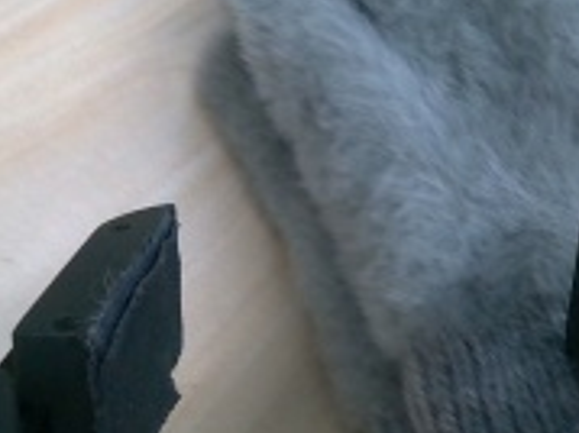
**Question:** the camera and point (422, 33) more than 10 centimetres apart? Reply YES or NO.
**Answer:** YES

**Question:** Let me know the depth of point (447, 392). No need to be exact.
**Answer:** 12 centimetres

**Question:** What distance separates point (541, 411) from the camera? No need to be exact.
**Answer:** 11 centimetres

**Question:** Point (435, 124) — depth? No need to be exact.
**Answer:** 15 centimetres

